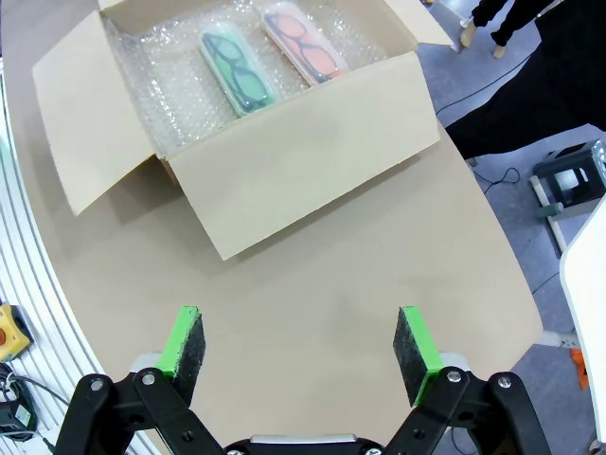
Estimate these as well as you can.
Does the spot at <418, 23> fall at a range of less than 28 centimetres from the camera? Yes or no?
no
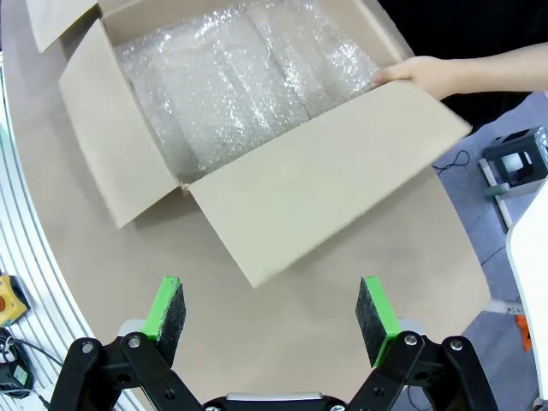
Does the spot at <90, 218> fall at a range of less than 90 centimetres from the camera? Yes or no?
yes
